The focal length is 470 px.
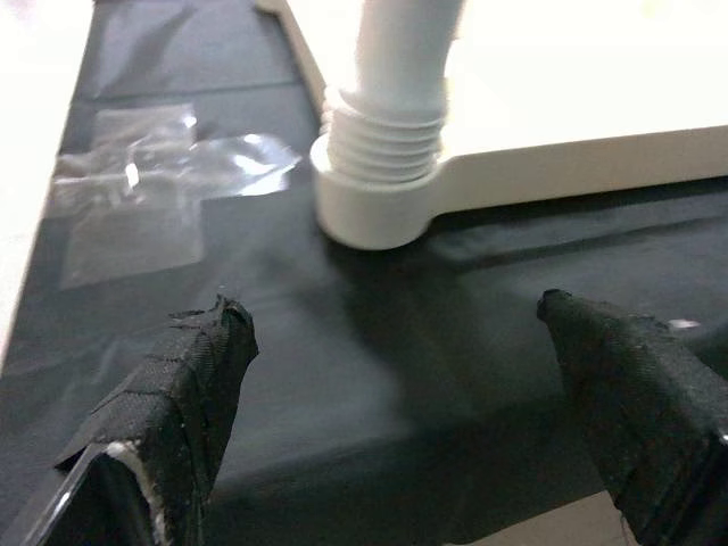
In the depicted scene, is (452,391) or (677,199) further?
(677,199)

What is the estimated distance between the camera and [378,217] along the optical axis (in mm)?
194

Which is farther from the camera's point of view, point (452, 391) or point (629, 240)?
point (629, 240)

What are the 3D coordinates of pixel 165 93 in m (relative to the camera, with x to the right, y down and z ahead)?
(-0.131, -0.114, 0.292)

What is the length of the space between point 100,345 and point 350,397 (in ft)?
0.29

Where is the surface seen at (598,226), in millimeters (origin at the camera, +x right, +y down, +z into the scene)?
(111, -22, 226)

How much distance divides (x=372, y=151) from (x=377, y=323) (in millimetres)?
65

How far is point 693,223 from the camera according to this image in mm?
233

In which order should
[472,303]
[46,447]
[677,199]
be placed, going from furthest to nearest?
[677,199] → [472,303] → [46,447]

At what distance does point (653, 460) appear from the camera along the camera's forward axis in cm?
6.9

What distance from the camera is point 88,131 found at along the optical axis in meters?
0.26

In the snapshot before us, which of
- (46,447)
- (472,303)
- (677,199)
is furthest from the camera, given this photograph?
(677,199)

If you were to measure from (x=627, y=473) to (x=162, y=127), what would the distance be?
0.27 metres

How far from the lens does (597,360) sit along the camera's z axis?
0.271 feet

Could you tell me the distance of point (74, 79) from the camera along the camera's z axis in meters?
0.31

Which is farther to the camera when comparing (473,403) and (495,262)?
(495,262)

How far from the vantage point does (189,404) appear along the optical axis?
7.0 cm

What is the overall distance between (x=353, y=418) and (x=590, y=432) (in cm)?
8.1

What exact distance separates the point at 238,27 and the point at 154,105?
0.14 metres

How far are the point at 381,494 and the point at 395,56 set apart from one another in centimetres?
14.2

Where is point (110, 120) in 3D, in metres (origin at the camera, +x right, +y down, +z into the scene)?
(-0.151, -0.088, 0.265)

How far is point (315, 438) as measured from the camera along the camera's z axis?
144mm

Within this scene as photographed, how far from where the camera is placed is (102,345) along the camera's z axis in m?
0.16
